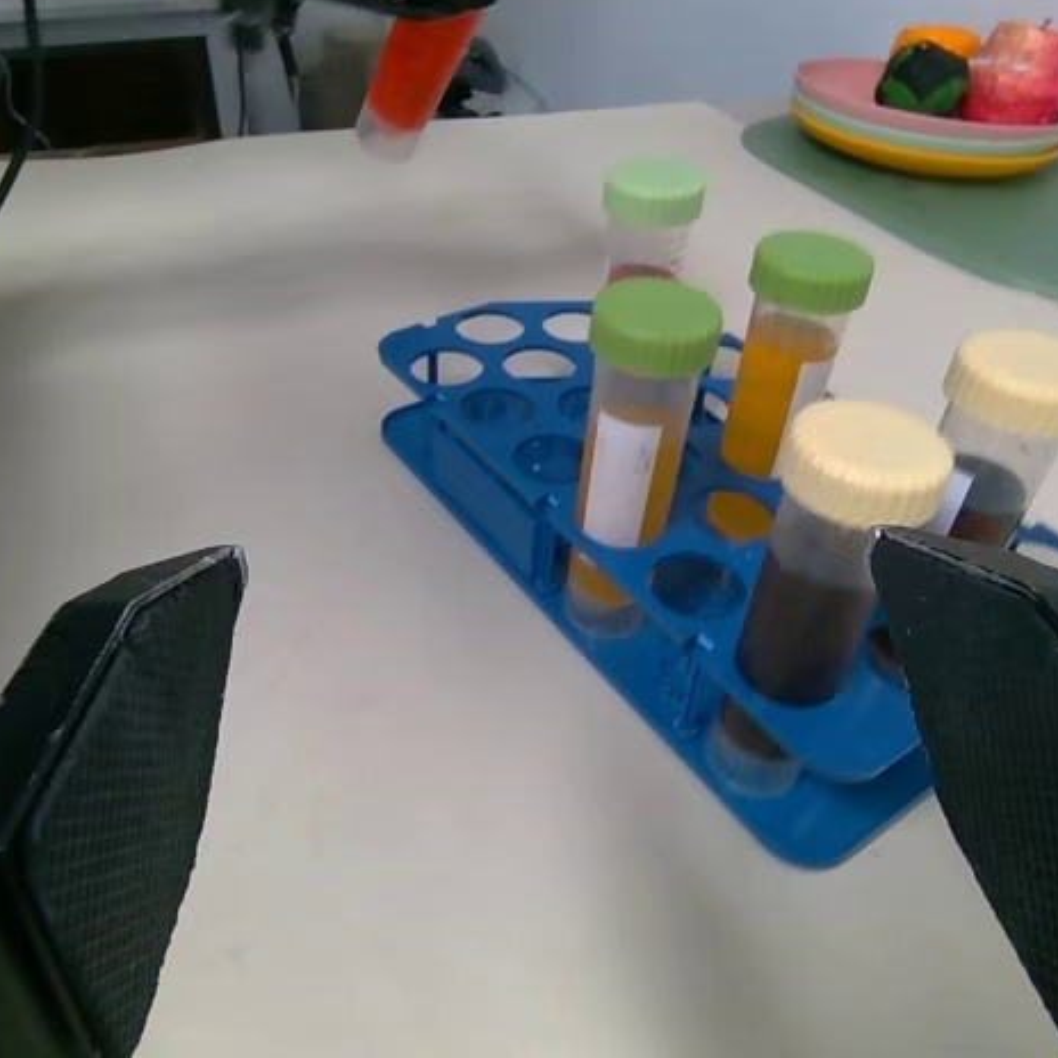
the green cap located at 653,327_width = 3.4 centimeters
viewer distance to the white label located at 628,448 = 25.3 centimeters
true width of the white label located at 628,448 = 1.6 centimeters
